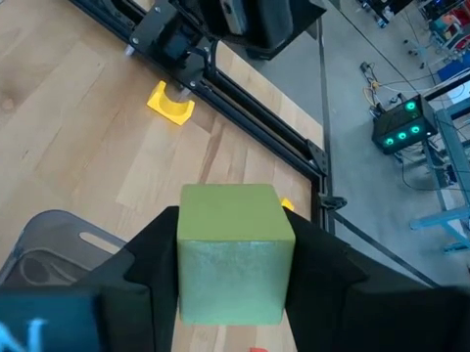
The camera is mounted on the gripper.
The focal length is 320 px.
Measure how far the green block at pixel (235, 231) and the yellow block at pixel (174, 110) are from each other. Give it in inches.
It comes to 16.0 inches.
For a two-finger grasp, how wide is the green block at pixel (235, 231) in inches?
Just about 1.2 inches.
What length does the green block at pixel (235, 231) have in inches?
Approximately 1.7 inches.
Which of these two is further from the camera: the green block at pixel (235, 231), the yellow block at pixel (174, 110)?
That's the yellow block.
